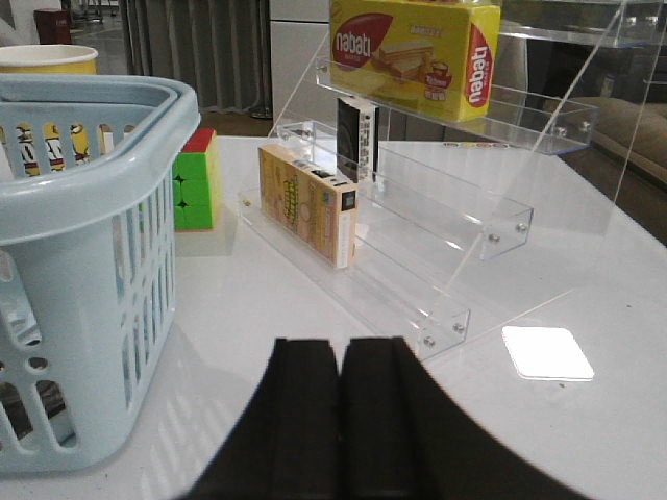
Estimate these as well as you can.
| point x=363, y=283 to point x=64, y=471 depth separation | 185 mm |
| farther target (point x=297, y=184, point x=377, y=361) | point x=297, y=184 |
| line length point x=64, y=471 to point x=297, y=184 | 309 mm |
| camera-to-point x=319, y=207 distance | 486 mm |
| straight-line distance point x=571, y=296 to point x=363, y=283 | 189 mm |
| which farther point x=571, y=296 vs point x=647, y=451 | point x=571, y=296 |
